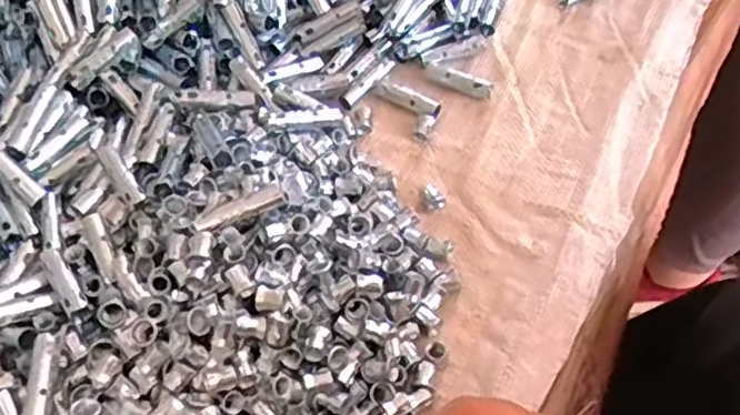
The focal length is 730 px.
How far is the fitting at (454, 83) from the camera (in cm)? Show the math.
Opposite edges: (423, 68), (491, 92)
Real span ≈ 4.2 cm
Span in pixels = √((491 − 423)² + (92 − 68)²) = 72 px
Distance = focal length × real span / span in pixels = 730 × 4.2 / 72 = 42.6 cm
